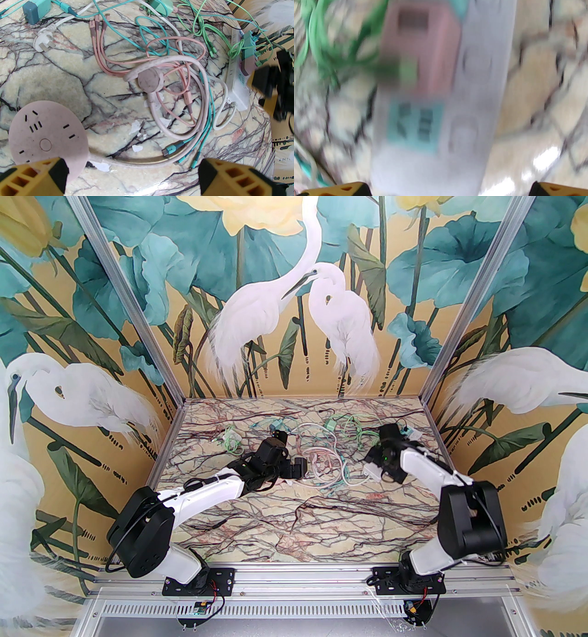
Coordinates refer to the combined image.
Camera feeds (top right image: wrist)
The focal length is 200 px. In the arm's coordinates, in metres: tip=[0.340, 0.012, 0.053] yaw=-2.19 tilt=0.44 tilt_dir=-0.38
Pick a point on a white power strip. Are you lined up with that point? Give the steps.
White power strip: at (485, 50)
Spot straight below the gripper: (460, 163)
Error right in the image ≈ 0.014 m
Error up in the image ≈ 0.068 m
Image right, in the arm's axes = (cos(yaw), sin(yaw)) = (cos(-2.19), sin(-2.19)) = (-0.580, -0.814)
Image up, in the arm's axes = (-sin(yaw), cos(yaw)) = (0.814, -0.580)
Move = error right × image right + error up × image up = 0.014 × (-0.580, -0.814) + 0.068 × (0.814, -0.580) = (0.047, -0.051) m
New position = tip + move = (0.340, 0.012) + (0.047, -0.051) = (0.387, -0.039) m
Length of the move = √(0.047² + (-0.051)²) = 0.069 m
Lined up (within 0.02 m)? 0.069 ≥ 0.02, so no
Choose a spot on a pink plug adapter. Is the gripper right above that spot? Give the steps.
Pink plug adapter: at (423, 50)
Spot straight below the gripper: (460, 163)
Error right in the image ≈ -0.010 m
Error up in the image ≈ 0.063 m
Image right, in the arm's axes = (cos(yaw), sin(yaw)) = (cos(-2.19), sin(-2.19)) = (-0.580, -0.814)
Image up, in the arm's axes = (-sin(yaw), cos(yaw)) = (0.814, -0.580)
Move = error right × image right + error up × image up = -0.010 × (-0.580, -0.814) + 0.063 × (0.814, -0.580) = (0.057, -0.028) m
New position = tip + move = (0.340, 0.012) + (0.057, -0.028) = (0.397, -0.016) m
Length of the move = √(0.057² + (-0.028)²) = 0.064 m
Lined up (within 0.02 m)? 0.064 ≥ 0.02, so no
